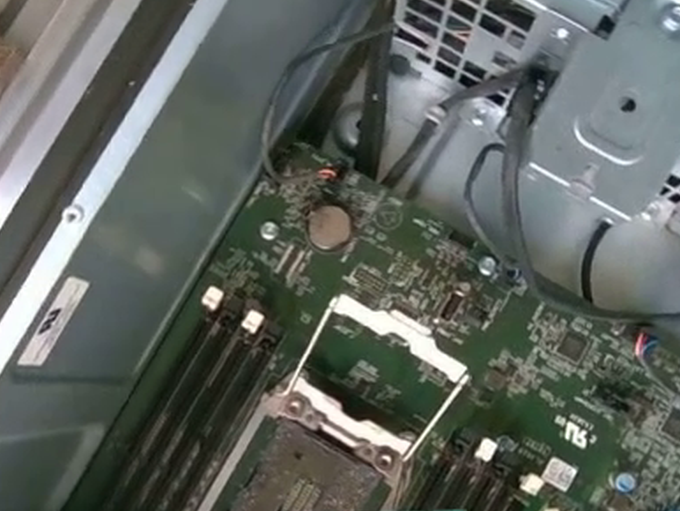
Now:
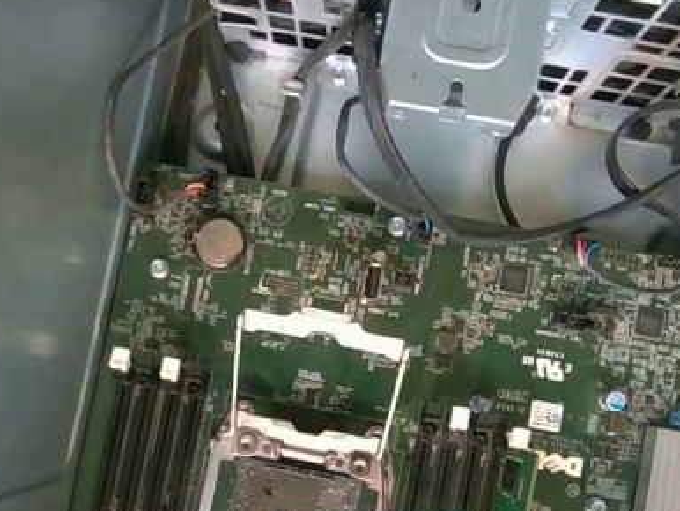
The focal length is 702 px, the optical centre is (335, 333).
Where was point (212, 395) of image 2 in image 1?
[277, 356]
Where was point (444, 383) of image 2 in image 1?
[481, 415]
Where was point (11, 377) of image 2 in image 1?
[130, 283]
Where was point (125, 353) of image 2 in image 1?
[219, 294]
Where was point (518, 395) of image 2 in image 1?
[541, 448]
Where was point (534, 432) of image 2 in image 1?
[545, 484]
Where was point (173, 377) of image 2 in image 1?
[252, 329]
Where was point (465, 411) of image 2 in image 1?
[493, 445]
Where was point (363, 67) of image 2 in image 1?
[517, 125]
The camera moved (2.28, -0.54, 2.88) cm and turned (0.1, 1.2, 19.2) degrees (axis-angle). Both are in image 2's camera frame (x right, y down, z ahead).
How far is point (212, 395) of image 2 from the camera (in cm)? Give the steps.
Same point in image 1: (277, 356)
Lens distortion: small
Corrected for the turn = (277, 356) rotated by (-0.1, -1.2, -19.2) degrees = (273, 378)
Shift in x = 273 − 212 = 61 px
Pixels from centre = 273 − 335 = -62 px
Depth = (focal length × move right − pixels from centre × move ahead) ÷ shift = (702 × 2.28 − (-62) × 2.88) ÷ 61 = (1600.56 − (-178.56)) ÷ 61 = 1779.12 ÷ 61 = 29.2 cm
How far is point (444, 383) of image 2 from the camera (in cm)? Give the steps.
Same point in image 1: (481, 415)
Lens distortion: small
Corrected for the turn = (481, 415) rotated by (-0.1, -1.2, -19.2) degrees = (485, 366)
Shift in x = 485 − 444 = 41 px
Pixels from centre = 485 − 335 = 150 px
Depth = (focal length × move right − pixels from centre × move ahead) ÷ shift = (702 × 2.28 − 150 × 2.88) ÷ 41 = (1600.56 − 432) ÷ 41 = 1168.56 ÷ 41 = 28.5 cm
